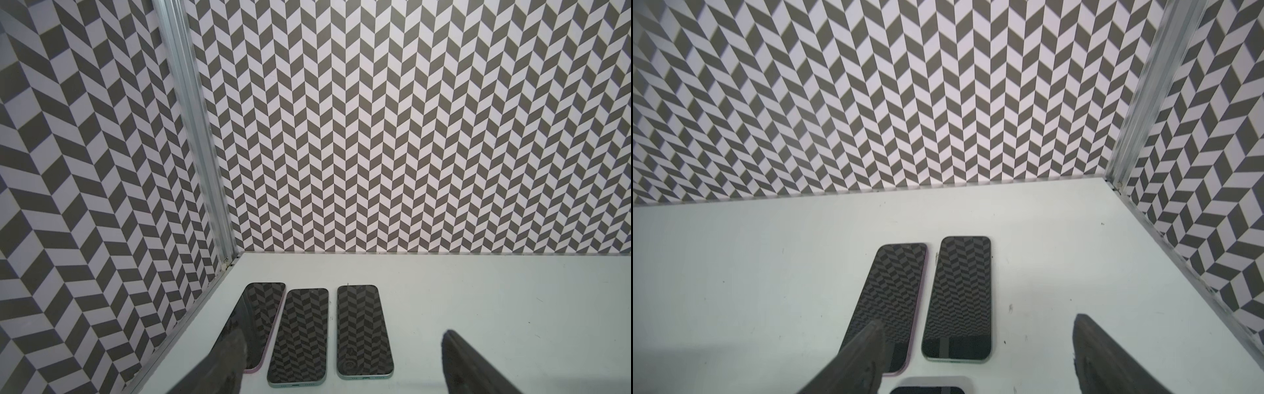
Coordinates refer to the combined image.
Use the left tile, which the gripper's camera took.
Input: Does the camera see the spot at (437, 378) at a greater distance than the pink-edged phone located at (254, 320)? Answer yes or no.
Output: No
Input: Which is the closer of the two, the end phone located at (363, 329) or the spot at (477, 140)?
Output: end phone located at (363, 329)
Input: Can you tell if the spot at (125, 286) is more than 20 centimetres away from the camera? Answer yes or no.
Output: Yes
